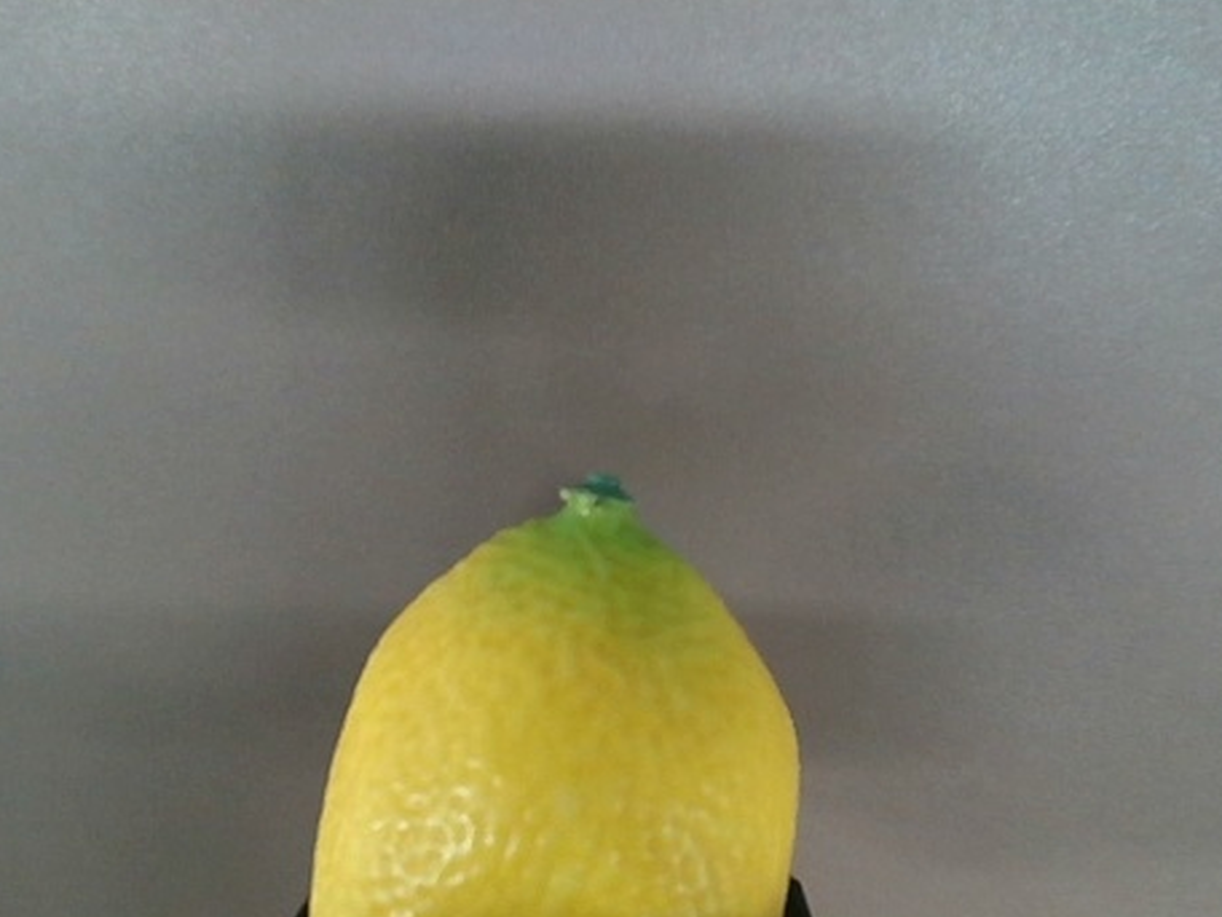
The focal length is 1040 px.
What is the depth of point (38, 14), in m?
0.190
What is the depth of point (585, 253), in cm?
18.8
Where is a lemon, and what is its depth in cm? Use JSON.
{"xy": [561, 805], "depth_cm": 11.4}
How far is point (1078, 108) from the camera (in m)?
0.167
